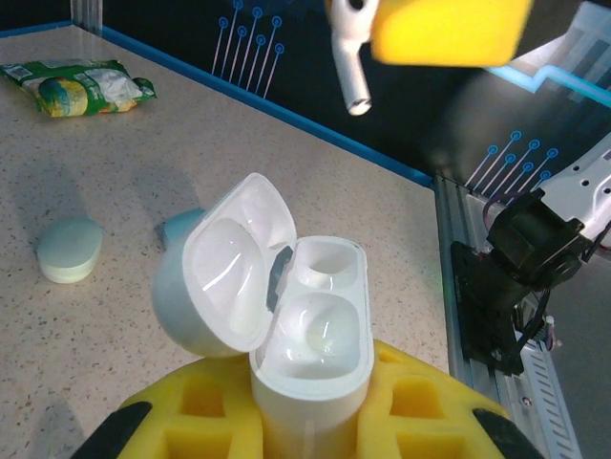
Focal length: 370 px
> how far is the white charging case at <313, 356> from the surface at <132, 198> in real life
14.9 inches.
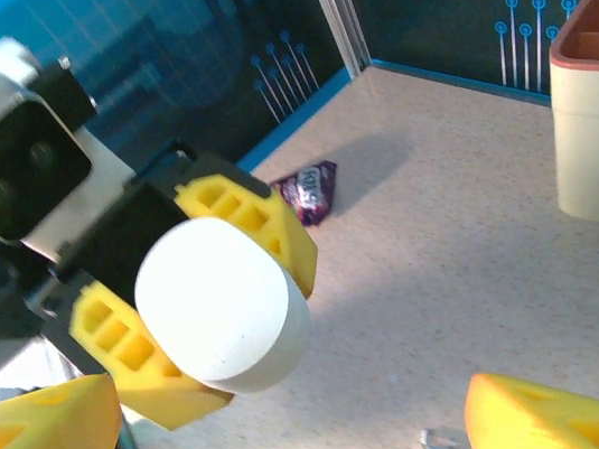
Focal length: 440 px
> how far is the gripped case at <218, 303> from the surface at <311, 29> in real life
32.2 inches.
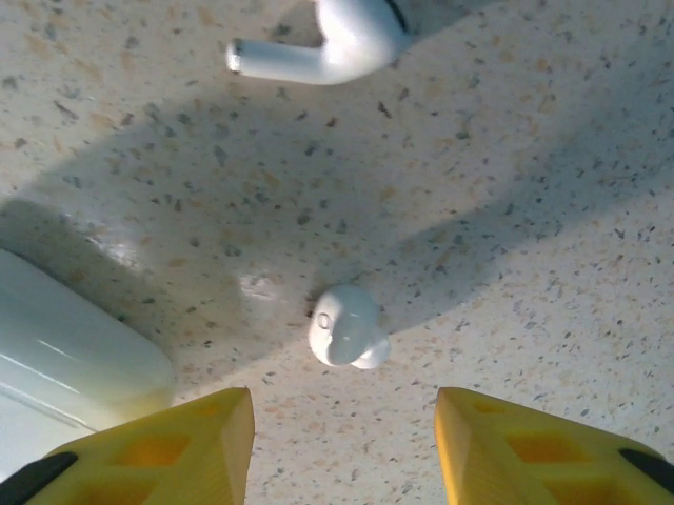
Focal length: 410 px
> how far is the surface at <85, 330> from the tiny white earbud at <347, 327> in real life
2.2 inches.
